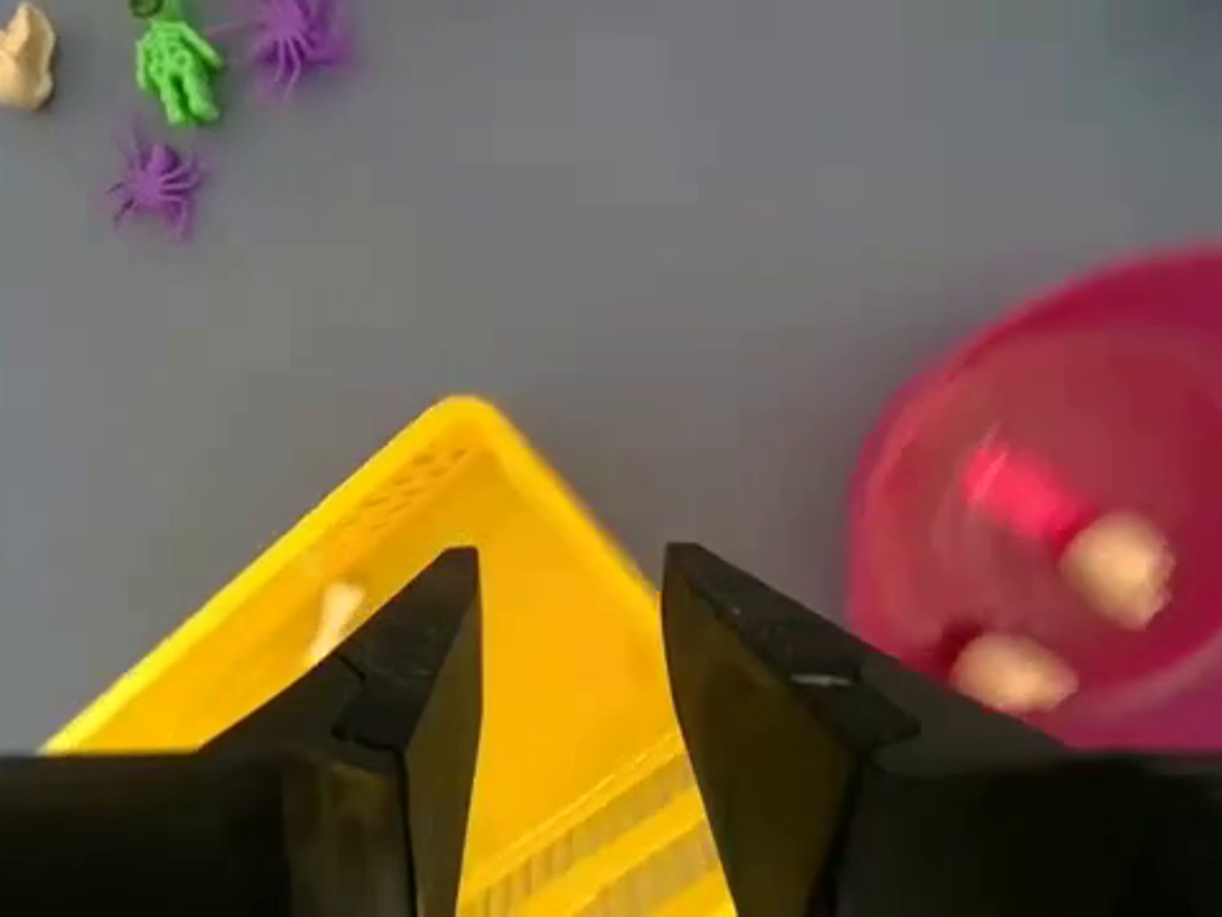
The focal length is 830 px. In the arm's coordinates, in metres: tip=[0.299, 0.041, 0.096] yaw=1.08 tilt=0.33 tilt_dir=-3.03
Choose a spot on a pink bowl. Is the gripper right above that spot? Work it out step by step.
Pink bowl: pixel (1136, 380)
Spot straight below the gripper: (593, 536)
Gap right in the image: about 0.116 m
Gap up in the image: about 0.028 m
Image right, in the arm's axes = (cos(yaw), sin(yaw)) = (cos(1.08), sin(1.08)) = (0.471, 0.882)
Image up, in the arm's axes = (-sin(yaw), cos(yaw)) = (-0.882, 0.471)
Move = gap right * image right + gap up * image up = 0.116 * (0.471, 0.882) + 0.028 * (-0.882, 0.471) = (0.030, 0.116) m
Target = tip + move = (0.299, 0.041) + (0.030, 0.116) = (0.329, 0.157) m
Distance to move = sqrt(0.030^2 + 0.116^2) = 0.120 m
Lined up (within 0.02 m)? 0.120 >= 0.02, so no
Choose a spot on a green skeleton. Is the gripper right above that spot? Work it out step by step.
Green skeleton: pixel (179, 62)
Spot straight below the gripper: (593, 536)
Gap right in the image: about -0.101 m
Gap up in the image: about 0.104 m
Image right, in the arm's axes = (cos(yaw), sin(yaw)) = (cos(1.08), sin(1.08)) = (0.471, 0.882)
Image up, in the arm's axes = (-sin(yaw), cos(yaw)) = (-0.882, 0.471)
Move = gap right * image right + gap up * image up = -0.101 * (0.471, 0.882) + 0.104 * (-0.882, 0.471) = (-0.139, -0.040) m
Target = tip + move = (0.299, 0.041) + (-0.139, -0.040) = (0.160, 0.001) m
Distance to move = sqrt((-0.139)^2 + (-0.040)^2) = 0.145 m
Lined up (within 0.02 m)? 0.145 >= 0.02, so no
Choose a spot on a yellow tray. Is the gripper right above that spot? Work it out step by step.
Yellow tray: pixel (586, 831)
Spot straight below the gripper: (593, 536)
Gap right in the image: about -0.004 m
Gap up in the image: about -0.082 m
Image right, in the arm's axes = (cos(yaw), sin(yaw)) = (cos(1.08), sin(1.08)) = (0.471, 0.882)
Image up, in the arm's axes = (-sin(yaw), cos(yaw)) = (-0.882, 0.471)
Move = gap right * image right + gap up * image up = -0.004 * (0.471, 0.882) + (-0.082) * (-0.882, 0.471) = (0.070, -0.042) m
Target = tip + move = (0.299, 0.041) + (0.070, -0.042) = (0.369, -0.001) m
Distance to move = sqrt(0.070^2 + (-0.042)^2) = 0.082 m
Lined up (within 0.02 m)? 0.082 >= 0.02, so no
